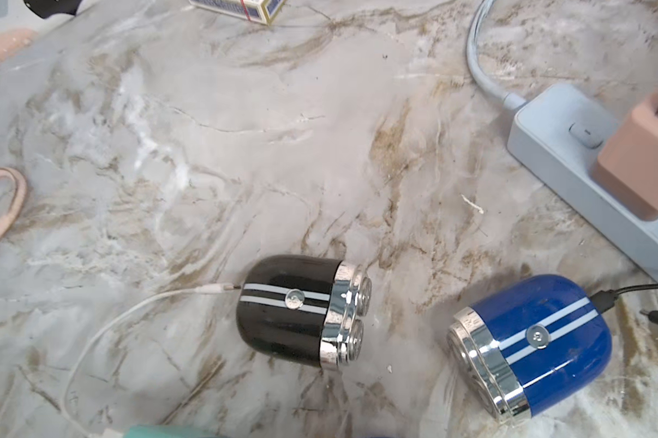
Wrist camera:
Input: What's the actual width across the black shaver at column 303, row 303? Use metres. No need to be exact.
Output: Around 0.07 meters, I'd say.
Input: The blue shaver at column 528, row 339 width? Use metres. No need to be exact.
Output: Maybe 0.07 meters.
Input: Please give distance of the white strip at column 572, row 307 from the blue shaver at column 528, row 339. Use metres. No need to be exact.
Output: Close to 0.03 meters.
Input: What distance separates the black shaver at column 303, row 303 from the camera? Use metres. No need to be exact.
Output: Somewhere near 0.19 meters.
